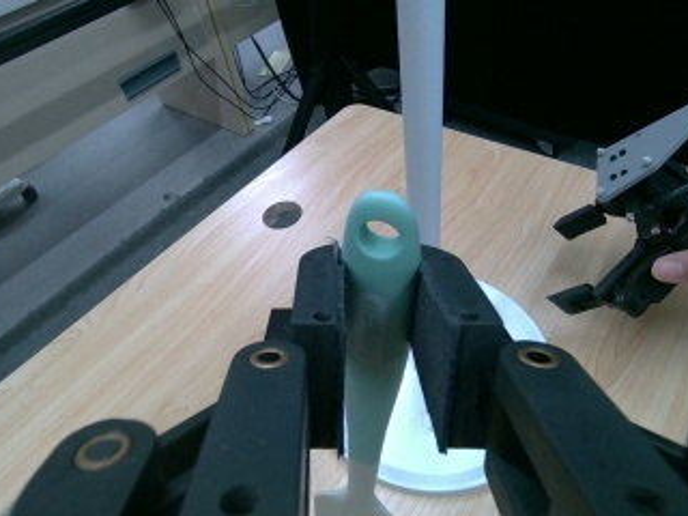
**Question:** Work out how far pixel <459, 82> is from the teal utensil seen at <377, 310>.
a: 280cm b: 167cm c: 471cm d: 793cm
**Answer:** b

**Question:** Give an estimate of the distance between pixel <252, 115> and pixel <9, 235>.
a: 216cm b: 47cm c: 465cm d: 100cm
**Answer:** d

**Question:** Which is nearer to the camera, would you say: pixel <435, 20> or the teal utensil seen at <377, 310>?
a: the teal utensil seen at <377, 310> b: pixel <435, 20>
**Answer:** a

